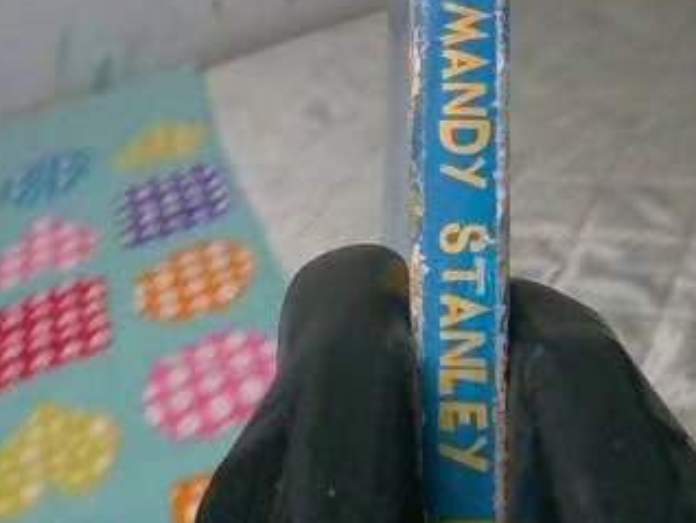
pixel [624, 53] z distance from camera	1072 millimeters
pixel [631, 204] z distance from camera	821 millimeters
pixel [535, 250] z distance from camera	800 millimeters
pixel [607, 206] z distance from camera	826 millimeters
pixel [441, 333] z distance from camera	76 millimeters
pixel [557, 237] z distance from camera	807 millimeters
